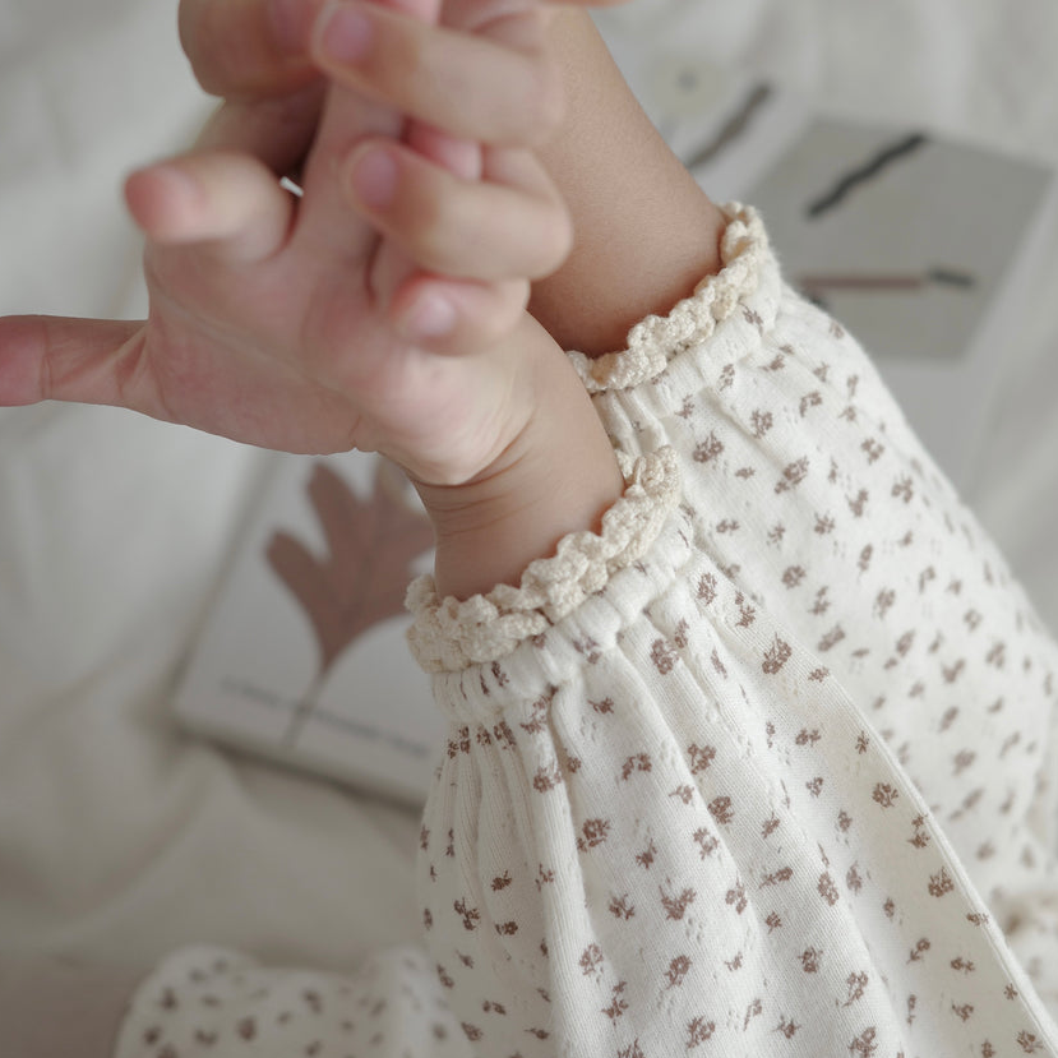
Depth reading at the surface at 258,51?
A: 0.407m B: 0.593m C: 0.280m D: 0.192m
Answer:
C
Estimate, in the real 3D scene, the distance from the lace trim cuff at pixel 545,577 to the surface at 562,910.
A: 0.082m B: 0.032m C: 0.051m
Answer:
C
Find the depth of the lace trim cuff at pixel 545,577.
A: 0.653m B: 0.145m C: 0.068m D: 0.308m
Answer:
D
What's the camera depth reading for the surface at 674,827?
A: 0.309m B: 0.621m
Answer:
A
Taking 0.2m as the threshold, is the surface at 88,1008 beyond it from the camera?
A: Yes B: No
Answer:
A
